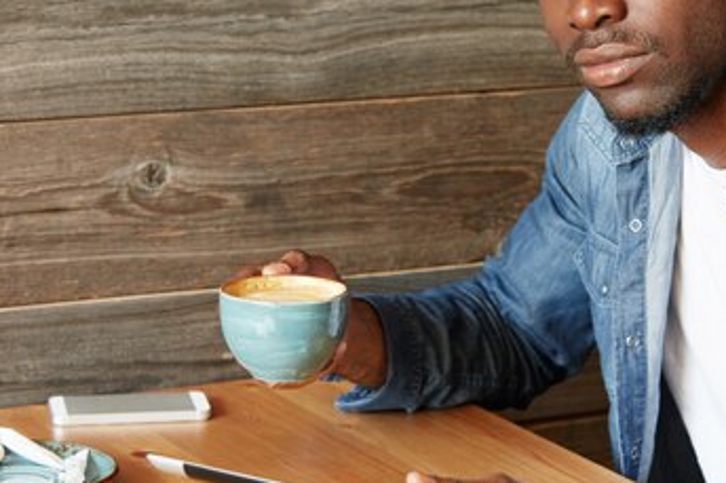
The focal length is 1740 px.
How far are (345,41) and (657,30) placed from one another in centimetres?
47

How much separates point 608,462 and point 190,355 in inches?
22.4

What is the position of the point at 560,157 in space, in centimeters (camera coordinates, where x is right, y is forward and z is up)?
(21, 182, 9)

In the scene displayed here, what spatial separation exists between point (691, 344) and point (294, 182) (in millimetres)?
478

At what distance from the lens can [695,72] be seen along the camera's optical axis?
1.53m

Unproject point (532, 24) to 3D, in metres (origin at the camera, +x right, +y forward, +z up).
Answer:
(0.20, 2.00, 0.25)

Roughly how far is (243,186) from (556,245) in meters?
0.34

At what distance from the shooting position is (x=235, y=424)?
1.63 metres

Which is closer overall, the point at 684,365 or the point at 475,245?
the point at 684,365

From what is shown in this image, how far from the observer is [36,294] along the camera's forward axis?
1820 mm

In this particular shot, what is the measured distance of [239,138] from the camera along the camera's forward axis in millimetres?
1869

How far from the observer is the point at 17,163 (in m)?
1.78

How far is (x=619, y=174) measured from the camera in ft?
5.64

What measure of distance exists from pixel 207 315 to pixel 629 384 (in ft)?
1.57

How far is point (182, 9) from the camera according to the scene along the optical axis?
1.82 metres

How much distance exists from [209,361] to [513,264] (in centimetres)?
36

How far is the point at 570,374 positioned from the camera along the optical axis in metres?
1.87

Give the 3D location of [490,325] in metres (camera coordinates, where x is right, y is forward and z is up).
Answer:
(0.13, 1.80, -0.09)

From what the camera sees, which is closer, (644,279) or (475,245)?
(644,279)

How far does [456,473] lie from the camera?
1.51m
